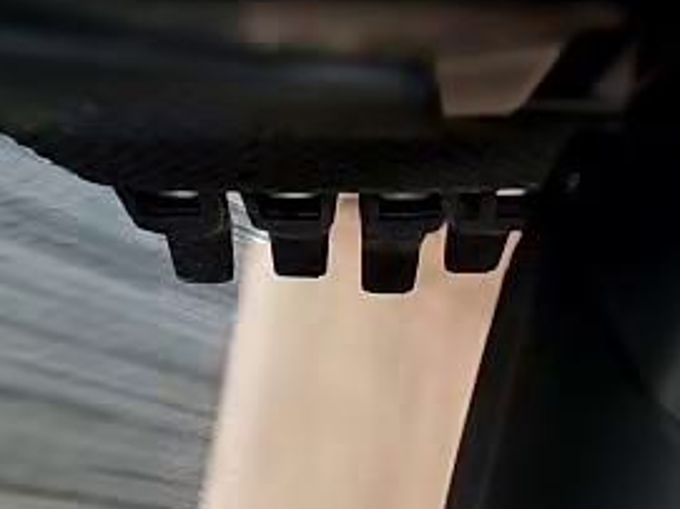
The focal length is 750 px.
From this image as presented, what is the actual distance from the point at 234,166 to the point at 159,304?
68.0cm

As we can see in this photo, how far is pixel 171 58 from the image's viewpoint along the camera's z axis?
0.057 m

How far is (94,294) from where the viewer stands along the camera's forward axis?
2.297 ft

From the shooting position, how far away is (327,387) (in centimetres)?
73.0

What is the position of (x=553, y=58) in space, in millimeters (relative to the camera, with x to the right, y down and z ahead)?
(15, -13, 55)

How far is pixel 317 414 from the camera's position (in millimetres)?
718

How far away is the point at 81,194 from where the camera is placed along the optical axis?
0.717 meters

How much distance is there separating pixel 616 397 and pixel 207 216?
7.9 cm

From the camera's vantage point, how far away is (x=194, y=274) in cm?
14.7

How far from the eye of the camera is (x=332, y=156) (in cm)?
7.5

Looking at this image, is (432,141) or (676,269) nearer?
(676,269)

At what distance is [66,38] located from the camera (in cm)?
5.5

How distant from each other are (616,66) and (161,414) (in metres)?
0.702

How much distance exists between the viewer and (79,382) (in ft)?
2.201

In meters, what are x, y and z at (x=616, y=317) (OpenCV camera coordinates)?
(0.018, 0.004, 0.050)

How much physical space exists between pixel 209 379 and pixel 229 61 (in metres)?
0.720

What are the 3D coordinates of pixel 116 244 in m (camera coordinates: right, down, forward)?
(-0.208, -0.007, 0.727)

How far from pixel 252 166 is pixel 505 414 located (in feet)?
0.122
